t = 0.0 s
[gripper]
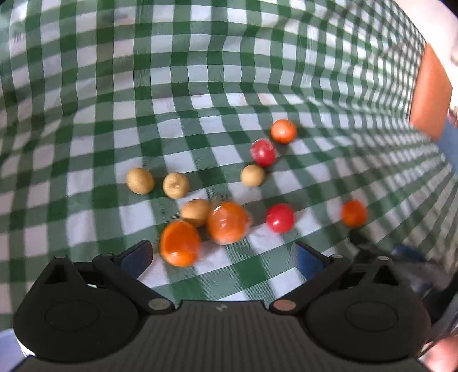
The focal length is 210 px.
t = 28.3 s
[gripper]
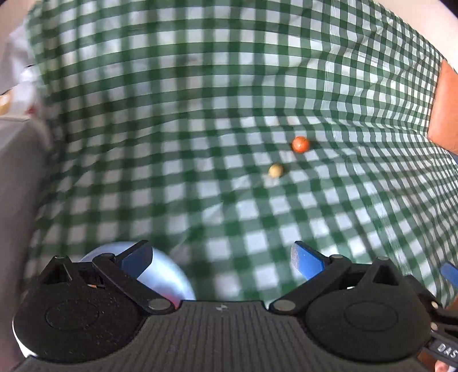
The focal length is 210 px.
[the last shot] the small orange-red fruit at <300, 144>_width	42 millimetres
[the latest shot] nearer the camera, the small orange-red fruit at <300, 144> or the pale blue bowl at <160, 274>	The pale blue bowl
